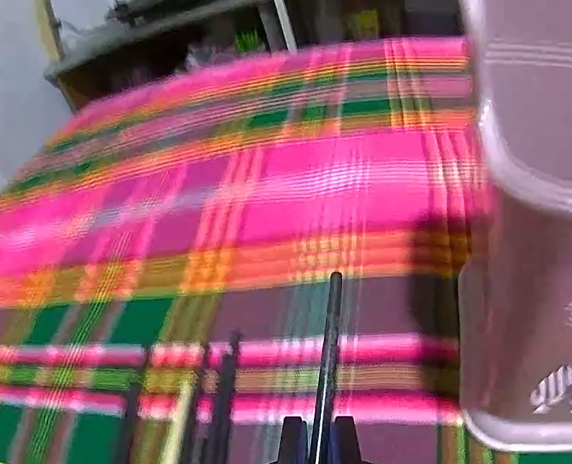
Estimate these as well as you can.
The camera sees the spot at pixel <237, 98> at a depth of 431 mm.
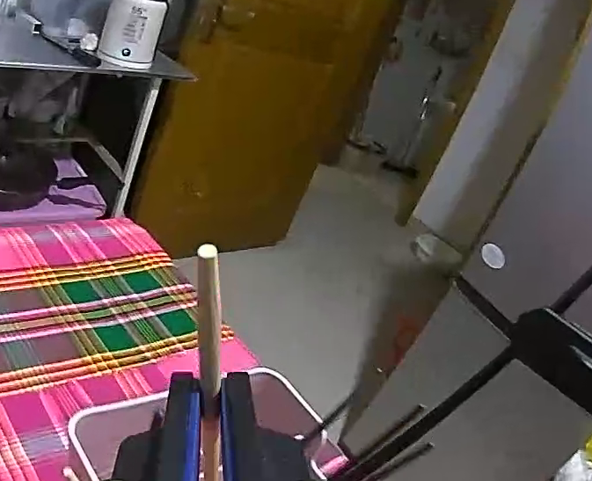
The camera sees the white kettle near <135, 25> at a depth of 1192 mm.
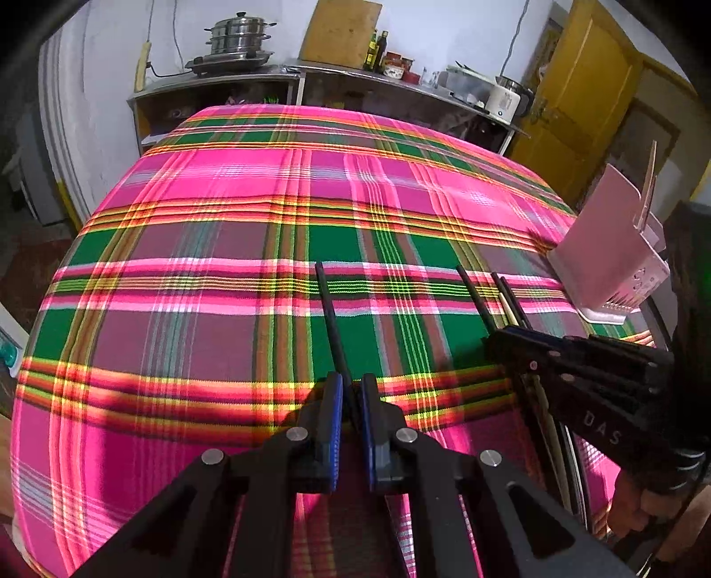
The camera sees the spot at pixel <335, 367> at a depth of 133 mm.
